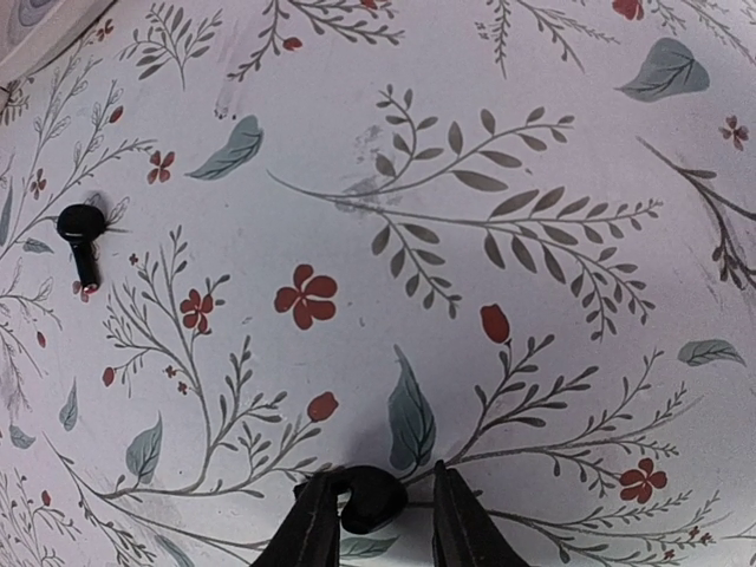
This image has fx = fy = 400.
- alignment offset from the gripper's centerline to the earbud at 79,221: 10.4 cm to the left; 5.8 cm up
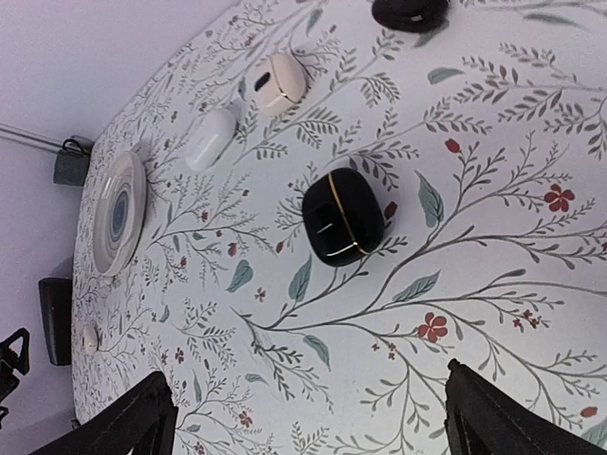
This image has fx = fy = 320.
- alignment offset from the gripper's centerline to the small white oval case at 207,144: 8.8 cm to the left; 3.6 cm up
